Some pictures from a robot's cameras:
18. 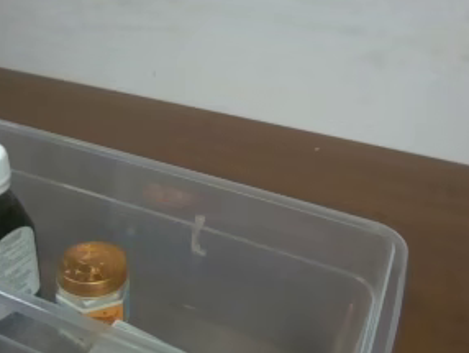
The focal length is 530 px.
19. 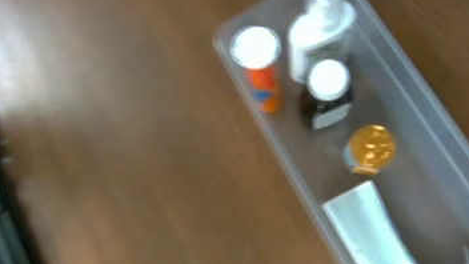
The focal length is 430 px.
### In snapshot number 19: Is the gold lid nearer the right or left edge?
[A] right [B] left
A

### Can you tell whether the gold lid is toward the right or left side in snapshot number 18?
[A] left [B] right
A

